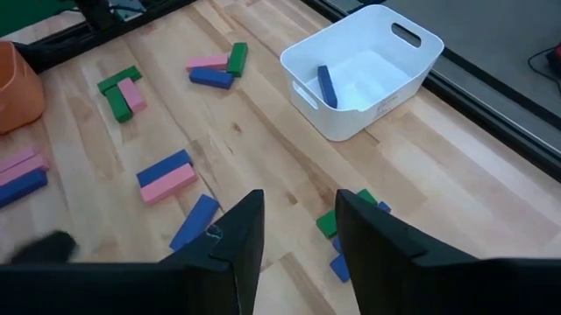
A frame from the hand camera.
Question: In the camera's view, would moving the gripper a little to the right bring it sideways nearer to the blue block at x=180, y=158?
Answer: no

Question: Suppose the image is cut in two down the middle and only the right piece is saved. Is the blue block at x=180, y=158 in the saved piece?
Answer: no

Question: Assuming grippers parked at each side edge of the image and the closer one picks things up, will the right gripper pick up the white plastic bin at x=379, y=66?
Answer: yes

